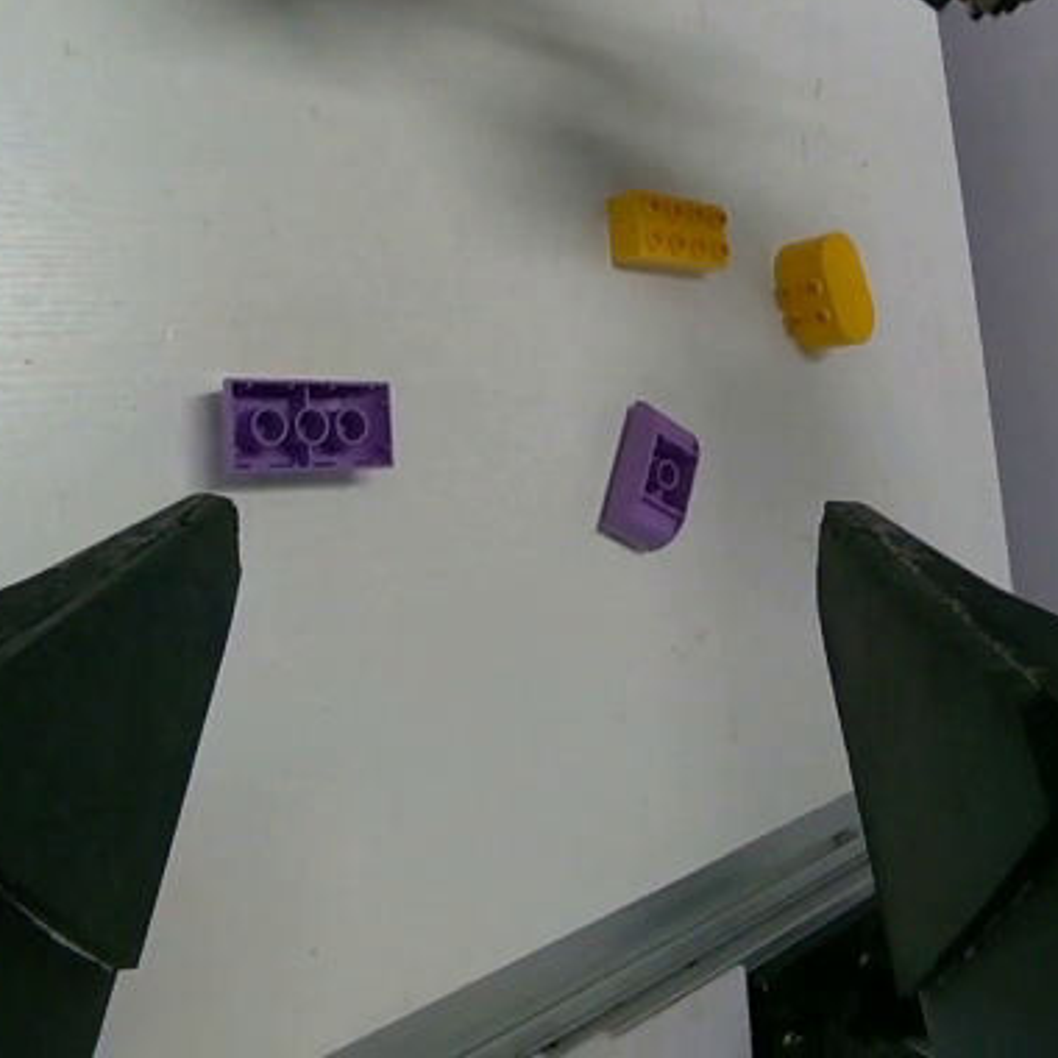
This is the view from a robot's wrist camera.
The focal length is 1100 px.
Suppose the robot spins its wrist half a turn around the camera's viewing axis. Would the purple lego at (x=658, y=452) then appear left or right of the yellow-orange lego at (x=819, y=277)?
Options: right | left
Answer: right
Sweeping the purple lego at (x=658, y=452) farther from the yellow-orange lego at (x=819, y=277): fingers go on which side of the purple lego at (x=658, y=452), left or right, in the camera view?
Options: left | right
Answer: right
Looking from the bottom of the picture upward, is the purple lego at (x=658, y=452) seen earlier than the yellow-orange lego at (x=819, y=277)?
Options: no | yes
Answer: yes
